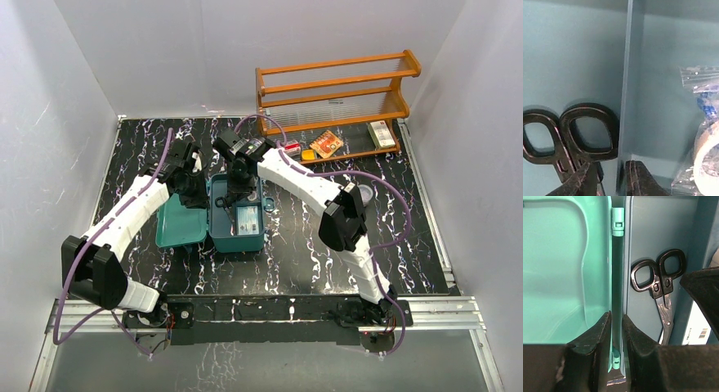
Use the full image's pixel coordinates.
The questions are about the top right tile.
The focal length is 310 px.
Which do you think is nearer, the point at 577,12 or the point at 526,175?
the point at 577,12

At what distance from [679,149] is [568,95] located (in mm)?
60

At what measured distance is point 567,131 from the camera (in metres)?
0.157

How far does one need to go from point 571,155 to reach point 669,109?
0.059m

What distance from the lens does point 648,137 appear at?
151 mm

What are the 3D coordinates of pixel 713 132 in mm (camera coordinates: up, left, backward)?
(-15, -39, -128)

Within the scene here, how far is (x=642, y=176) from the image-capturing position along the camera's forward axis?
11.3cm

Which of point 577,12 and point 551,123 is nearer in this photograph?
point 577,12

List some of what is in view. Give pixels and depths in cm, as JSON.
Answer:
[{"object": "tray divider", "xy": [628, 81], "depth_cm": 12.4}]

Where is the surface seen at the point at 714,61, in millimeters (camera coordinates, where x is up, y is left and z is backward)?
(14, -38, -127)

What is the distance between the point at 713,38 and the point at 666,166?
2.66 inches

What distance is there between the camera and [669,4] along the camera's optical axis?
122 mm

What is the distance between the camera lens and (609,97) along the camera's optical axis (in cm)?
14.6

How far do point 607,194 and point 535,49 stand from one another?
0.087 meters

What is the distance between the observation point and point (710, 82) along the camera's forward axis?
0.402 ft

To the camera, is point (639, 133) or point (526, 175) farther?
point (526, 175)

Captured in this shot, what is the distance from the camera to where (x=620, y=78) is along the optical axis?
141 millimetres

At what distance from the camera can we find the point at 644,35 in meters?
0.129
